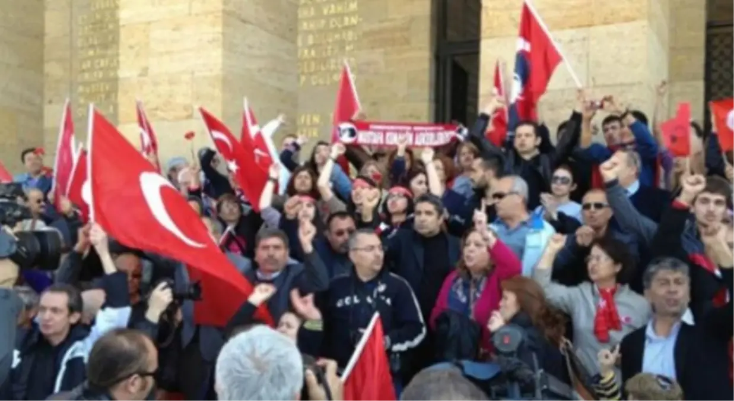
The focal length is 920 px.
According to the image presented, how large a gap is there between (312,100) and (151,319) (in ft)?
29.6

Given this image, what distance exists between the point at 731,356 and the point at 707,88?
8.34m

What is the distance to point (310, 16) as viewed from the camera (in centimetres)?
1284

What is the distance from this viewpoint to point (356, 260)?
5.00m

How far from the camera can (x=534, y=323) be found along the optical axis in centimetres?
448

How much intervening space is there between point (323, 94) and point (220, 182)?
438cm

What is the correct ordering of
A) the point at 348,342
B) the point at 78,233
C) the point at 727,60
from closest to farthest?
the point at 348,342 < the point at 78,233 < the point at 727,60

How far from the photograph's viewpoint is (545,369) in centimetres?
404

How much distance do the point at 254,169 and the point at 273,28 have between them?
3.97 metres

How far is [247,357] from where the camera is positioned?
270 cm

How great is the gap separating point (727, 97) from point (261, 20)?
5.93m

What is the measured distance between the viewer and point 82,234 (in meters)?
5.21

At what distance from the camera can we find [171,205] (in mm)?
4863

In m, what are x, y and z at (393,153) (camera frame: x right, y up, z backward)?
(0.24, 0.43, -8.42)

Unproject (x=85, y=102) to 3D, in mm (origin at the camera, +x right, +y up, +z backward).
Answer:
(-4593, 1596, -15023)

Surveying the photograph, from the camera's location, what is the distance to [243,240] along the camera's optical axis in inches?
279

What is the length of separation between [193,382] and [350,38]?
9.06 meters

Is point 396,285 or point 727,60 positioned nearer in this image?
point 396,285

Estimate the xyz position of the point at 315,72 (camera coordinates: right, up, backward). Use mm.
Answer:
(-721, 1803, -13031)

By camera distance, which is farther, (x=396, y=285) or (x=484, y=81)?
(x=484, y=81)

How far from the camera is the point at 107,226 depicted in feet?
15.1

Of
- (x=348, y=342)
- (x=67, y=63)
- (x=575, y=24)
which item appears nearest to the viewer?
(x=348, y=342)

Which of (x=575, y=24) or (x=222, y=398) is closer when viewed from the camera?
(x=222, y=398)
